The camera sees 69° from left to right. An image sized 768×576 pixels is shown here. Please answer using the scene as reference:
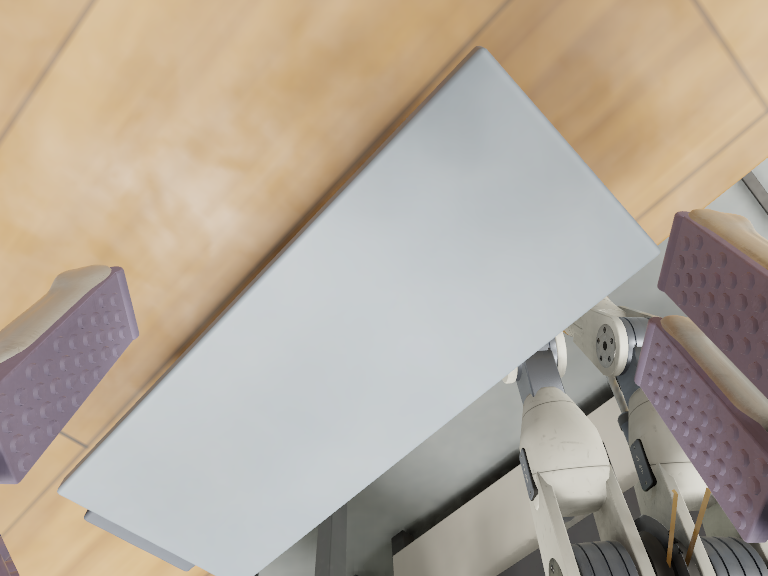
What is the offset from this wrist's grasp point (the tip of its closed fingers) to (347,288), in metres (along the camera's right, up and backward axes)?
(-0.015, 0.003, -0.074)

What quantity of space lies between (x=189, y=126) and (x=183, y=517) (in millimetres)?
175

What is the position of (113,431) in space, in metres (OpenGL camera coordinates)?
(-0.112, -0.059, -0.231)

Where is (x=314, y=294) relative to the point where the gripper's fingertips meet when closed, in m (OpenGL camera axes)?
(-0.027, 0.001, -0.075)

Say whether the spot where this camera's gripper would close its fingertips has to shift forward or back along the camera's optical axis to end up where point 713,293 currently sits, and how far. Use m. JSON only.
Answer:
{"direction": "back", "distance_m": 0.025}

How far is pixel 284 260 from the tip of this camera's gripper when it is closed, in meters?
0.078

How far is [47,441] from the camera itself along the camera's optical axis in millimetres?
101

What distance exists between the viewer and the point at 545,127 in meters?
0.181

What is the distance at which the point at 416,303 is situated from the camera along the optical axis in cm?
20.8

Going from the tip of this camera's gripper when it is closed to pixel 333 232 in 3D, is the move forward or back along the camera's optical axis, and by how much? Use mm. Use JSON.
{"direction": "forward", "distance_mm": 64}

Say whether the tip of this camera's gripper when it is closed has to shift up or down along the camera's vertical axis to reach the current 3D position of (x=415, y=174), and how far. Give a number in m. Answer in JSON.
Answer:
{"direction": "up", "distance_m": 0.041}

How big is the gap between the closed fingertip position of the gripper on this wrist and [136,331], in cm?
6.0

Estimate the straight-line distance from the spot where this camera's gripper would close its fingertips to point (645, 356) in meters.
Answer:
0.062

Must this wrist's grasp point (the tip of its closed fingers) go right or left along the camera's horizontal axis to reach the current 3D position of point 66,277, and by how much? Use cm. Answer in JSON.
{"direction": "left", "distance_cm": 6.9}

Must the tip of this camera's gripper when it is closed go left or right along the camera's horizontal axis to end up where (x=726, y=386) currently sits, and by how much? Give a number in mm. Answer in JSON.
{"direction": "right", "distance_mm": 63}

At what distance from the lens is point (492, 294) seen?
0.208 meters

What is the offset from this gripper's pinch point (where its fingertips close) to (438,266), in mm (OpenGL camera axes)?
(18, 11, -71)

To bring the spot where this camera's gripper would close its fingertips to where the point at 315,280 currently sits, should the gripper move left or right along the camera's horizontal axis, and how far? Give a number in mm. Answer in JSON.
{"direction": "left", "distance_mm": 26}

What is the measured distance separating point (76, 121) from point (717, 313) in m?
0.253

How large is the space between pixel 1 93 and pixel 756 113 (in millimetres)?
332
